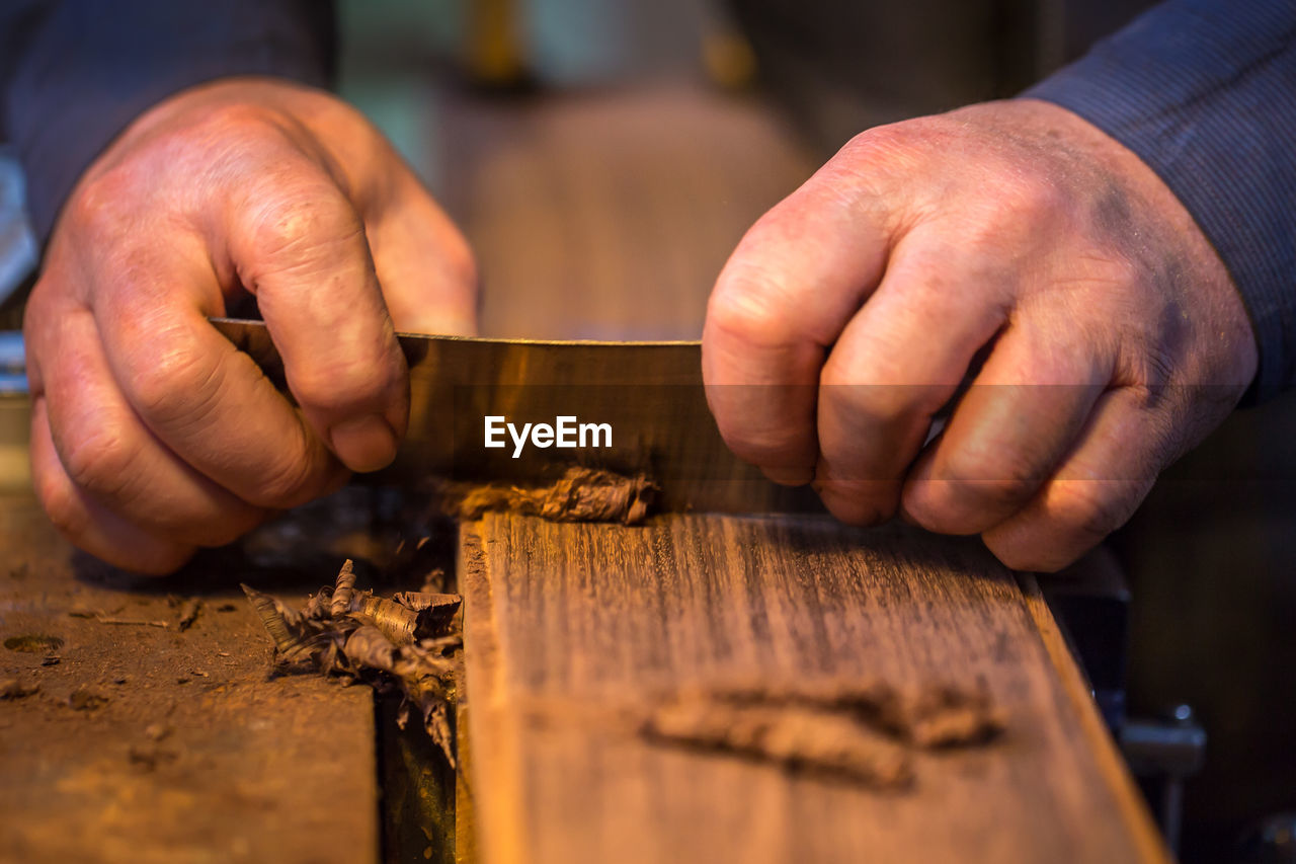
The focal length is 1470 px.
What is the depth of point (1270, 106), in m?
0.317
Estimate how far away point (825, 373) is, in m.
0.255
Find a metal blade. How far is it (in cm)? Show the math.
Position in the image: (560, 391)
Endpoints: (213, 323), (819, 504)
Size in the image = sqrt((819 - 213)^2 + (504 - 323)^2) = 632 px
Actual size ≈ 12.5 cm
Depth = focal length * actual size / size in the image = 1470 * 12.5 / 632 = 29.1 cm
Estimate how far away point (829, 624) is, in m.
0.253
